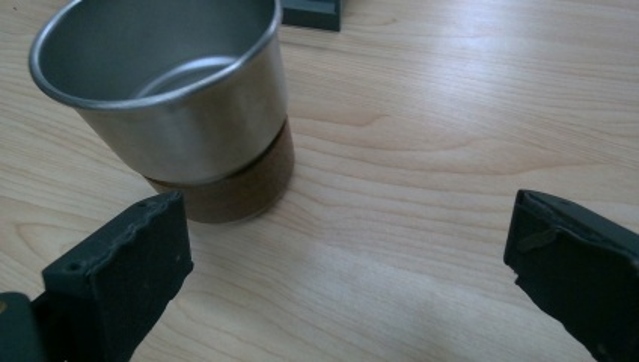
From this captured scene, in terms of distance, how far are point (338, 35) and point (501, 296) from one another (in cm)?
19.2

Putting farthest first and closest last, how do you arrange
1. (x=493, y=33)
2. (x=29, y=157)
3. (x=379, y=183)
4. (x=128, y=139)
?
(x=493, y=33) > (x=29, y=157) > (x=379, y=183) > (x=128, y=139)

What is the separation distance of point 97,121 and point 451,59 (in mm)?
203

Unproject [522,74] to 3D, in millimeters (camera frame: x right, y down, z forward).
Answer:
(126, -66, 202)

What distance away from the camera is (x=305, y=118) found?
19.2 cm

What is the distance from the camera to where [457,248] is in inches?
5.66

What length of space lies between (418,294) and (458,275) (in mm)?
20

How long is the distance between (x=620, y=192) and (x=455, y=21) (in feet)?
0.498

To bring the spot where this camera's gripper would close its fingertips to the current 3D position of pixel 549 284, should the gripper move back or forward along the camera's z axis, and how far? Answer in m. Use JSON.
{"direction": "back", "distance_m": 0.040}

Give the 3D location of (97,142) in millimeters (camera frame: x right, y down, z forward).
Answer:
(-131, -23, 193)

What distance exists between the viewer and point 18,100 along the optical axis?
0.716 ft

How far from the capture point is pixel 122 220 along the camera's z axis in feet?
0.227

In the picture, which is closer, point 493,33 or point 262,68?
point 262,68

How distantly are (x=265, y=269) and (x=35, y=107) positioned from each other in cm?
19.6

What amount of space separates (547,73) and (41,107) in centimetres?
32.3

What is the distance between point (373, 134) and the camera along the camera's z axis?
18.2 centimetres

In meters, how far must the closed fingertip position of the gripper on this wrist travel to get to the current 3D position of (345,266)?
0.043

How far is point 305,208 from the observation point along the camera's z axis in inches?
6.26

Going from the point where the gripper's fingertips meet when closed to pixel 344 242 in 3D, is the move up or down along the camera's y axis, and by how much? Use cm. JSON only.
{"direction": "down", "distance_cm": 2.1}

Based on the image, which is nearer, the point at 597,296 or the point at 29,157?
the point at 597,296

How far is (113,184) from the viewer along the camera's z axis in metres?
0.175

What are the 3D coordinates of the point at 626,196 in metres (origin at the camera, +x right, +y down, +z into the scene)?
(0.144, 0.008, 0.152)

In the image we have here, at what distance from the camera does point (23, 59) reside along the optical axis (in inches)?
9.59

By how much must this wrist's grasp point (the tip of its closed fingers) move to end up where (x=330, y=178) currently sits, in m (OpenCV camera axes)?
(-0.003, -0.008, 0.055)

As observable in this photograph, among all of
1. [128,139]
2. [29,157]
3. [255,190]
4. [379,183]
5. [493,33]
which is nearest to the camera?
[128,139]

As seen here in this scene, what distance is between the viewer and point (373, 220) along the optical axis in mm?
153

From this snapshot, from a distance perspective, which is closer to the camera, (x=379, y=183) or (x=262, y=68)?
(x=262, y=68)
